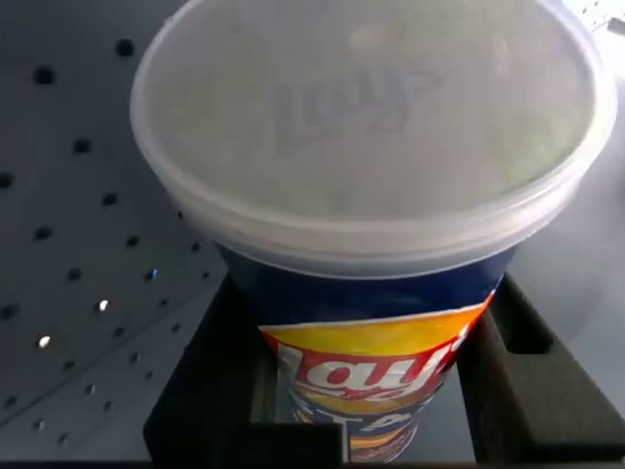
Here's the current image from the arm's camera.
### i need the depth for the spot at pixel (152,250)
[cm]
It's about 21.8 centimeters away.

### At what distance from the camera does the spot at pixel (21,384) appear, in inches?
Estimated at 8.0 inches.

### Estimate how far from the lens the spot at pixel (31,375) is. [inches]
Estimated at 8.1 inches.

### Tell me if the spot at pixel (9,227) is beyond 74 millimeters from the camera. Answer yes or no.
yes

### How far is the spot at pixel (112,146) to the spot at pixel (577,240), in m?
Just about 0.319 meters.

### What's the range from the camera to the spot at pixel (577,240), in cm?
I'd estimate 31.3 centimeters.

